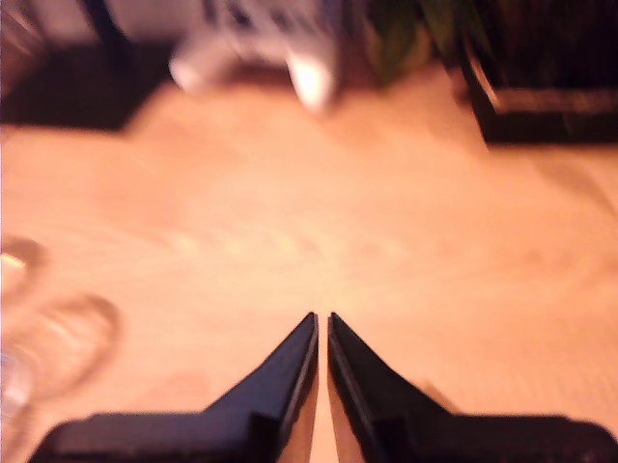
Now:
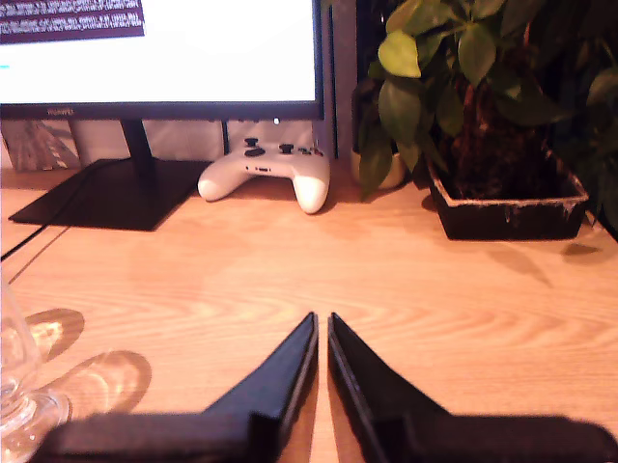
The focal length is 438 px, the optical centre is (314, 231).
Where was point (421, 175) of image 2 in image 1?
[453, 55]
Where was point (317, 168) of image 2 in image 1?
[321, 48]
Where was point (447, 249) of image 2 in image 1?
[483, 160]
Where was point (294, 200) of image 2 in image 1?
[292, 92]
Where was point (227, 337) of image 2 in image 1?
[211, 279]
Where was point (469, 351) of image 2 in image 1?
[506, 303]
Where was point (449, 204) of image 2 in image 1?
[493, 103]
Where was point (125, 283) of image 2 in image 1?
[90, 204]
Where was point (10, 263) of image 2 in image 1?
out of view
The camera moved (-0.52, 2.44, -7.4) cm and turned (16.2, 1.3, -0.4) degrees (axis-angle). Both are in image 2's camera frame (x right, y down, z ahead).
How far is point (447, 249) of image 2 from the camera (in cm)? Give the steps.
Same point in image 1: (483, 160)
Lens distortion: small
Corrected for the turn = (483, 160) rotated by (-16.2, -1.3, 0.4) degrees = (471, 286)
Parallax in y = 286 - 249 = 37 px
Pixels from centre = 286 - 231 = 55 px
Depth = (focal length * move down - pixels from centre * move ahead) / parallax = (438 * 2.44 - 55 * (-7.4)) / 37 = (1068.72 - (-407)) / 37 = 1475.72 / 37 = 39.9 cm
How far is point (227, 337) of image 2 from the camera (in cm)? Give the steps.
Same point in image 1: (211, 279)
Lens distortion: small
Corrected for the turn = (211, 279) rotated by (-16.2, -1.3, 0.4) degrees = (191, 412)
Parallax in y = 412 - 337 = 75 px
Pixels from centre = 412 - 231 = 181 px
Depth = (focal length * move down - pixels from centre * move ahead) / parallax = (438 * 2.44 - 181 * (-7.4)) / 75 = (1068.72 - (-1339.4)) / 75 = 2408.12 / 75 = 32.1 cm
